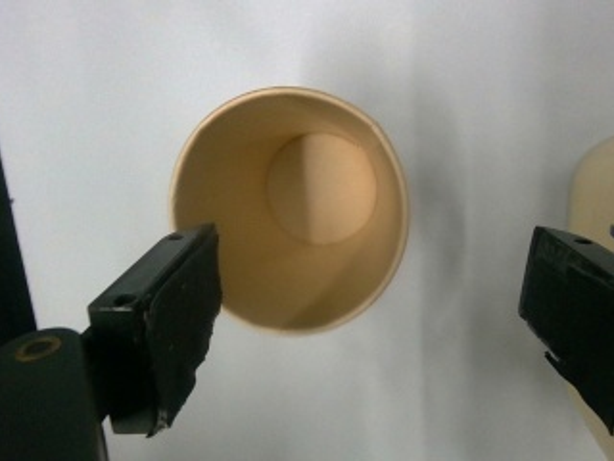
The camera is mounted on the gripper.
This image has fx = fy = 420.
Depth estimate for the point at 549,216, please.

18.6 cm or so.

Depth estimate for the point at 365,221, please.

19.7 cm or so.

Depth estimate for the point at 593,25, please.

16.8 cm or so.

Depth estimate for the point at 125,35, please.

20.3 cm or so.

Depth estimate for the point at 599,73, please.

17.1 cm or so.

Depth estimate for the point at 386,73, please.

18.6 cm or so.

